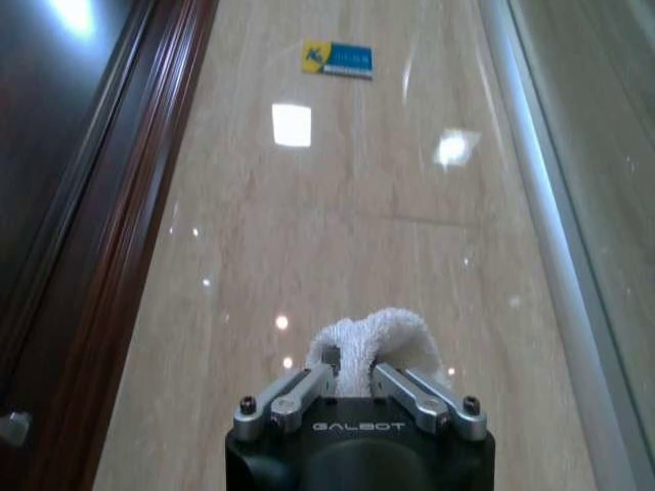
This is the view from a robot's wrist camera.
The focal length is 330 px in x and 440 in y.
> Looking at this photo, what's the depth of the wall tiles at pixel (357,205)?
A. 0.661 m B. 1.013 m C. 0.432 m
C
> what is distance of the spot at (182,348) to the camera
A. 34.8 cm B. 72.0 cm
A
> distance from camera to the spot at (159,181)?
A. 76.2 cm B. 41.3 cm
B
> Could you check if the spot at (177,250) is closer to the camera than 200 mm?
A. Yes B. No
B
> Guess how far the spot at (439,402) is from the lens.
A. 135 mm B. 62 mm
A
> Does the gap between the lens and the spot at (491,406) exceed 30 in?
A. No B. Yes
A
